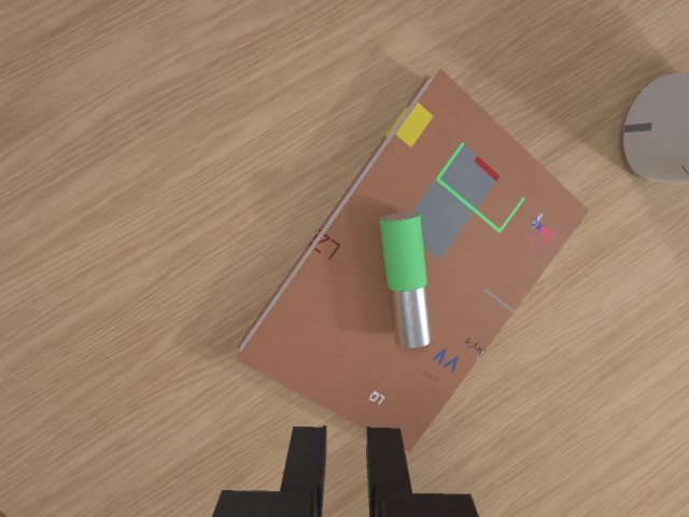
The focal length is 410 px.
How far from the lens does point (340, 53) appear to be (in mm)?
215

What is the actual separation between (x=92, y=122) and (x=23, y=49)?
0.127ft

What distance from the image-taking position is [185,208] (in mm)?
215

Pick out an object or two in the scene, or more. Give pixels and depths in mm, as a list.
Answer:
- battery (406, 279): 211 mm
- book (468, 259): 239 mm

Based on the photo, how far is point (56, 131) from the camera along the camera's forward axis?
0.194m

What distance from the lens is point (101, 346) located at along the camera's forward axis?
0.220m

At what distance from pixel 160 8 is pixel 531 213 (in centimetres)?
22.1

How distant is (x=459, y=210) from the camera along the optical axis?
23.1 centimetres

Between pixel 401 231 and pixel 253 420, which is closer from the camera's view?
pixel 401 231

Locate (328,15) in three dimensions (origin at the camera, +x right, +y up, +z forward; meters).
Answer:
(-0.008, 0.123, 0.210)

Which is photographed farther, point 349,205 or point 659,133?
point 659,133

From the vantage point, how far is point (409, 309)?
21.5cm

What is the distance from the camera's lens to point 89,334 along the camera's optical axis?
21.8 centimetres

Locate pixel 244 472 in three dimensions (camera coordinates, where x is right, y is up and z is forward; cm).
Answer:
(-6.2, -13.3, 25.7)

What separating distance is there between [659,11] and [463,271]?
200mm

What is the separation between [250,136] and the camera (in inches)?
8.42

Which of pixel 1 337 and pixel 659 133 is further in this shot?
pixel 659 133

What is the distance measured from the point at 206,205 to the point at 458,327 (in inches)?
6.31
